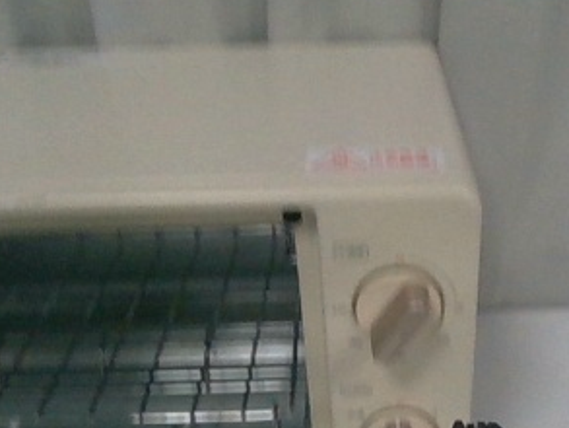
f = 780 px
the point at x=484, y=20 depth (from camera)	0.44 metres
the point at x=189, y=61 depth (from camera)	0.45 metres
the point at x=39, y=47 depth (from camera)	0.48 metres
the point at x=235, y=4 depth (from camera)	0.46 metres
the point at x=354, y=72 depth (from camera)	0.42 metres
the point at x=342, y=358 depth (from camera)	0.32 metres
